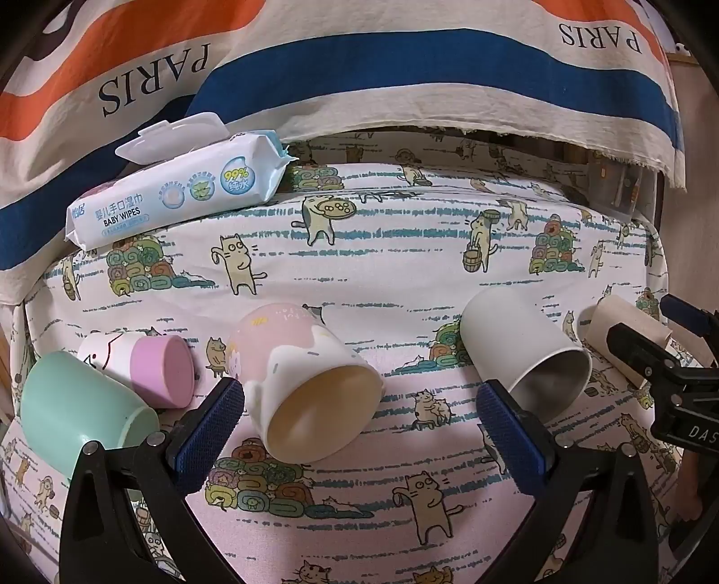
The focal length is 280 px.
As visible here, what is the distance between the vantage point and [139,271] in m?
0.18

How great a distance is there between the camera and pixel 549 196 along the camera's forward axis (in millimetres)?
292

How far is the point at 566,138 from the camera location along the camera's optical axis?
0.22 metres

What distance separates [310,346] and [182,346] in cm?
14.4

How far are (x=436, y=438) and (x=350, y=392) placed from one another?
0.241ft

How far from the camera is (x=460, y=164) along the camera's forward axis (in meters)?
0.33

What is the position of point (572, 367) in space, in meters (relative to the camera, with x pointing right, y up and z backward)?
(0.169, -0.054, -0.166)

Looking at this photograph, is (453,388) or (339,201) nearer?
(339,201)

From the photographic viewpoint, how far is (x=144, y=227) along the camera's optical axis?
163 mm

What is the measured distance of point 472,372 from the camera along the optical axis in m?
0.24

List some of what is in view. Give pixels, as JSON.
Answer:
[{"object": "mint green cup", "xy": [77, 413]}]

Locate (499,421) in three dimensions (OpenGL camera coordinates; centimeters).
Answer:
(5.0, -4.3, -8.3)

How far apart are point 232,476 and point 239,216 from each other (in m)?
0.19

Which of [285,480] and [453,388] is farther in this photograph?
[453,388]

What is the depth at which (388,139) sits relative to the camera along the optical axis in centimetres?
30.5

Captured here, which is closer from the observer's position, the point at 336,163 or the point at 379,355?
the point at 379,355

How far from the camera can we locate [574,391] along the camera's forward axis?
0.528 ft

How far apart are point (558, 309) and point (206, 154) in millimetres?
384
